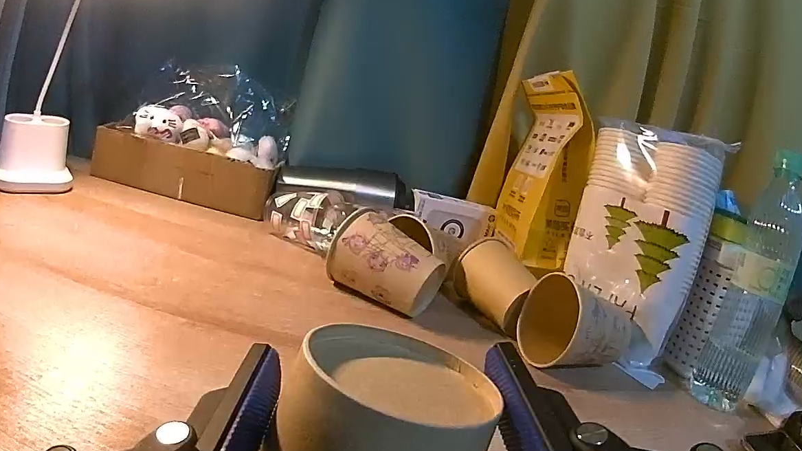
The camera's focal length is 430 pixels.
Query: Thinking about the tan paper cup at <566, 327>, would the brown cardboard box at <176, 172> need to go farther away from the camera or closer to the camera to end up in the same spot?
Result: closer
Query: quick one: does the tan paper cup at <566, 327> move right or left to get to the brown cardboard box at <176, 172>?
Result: left
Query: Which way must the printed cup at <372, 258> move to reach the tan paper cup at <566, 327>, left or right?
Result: right
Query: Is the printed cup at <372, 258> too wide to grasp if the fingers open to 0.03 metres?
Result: Yes
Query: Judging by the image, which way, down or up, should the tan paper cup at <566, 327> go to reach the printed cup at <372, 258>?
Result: up
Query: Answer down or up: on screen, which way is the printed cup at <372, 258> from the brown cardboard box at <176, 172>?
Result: down
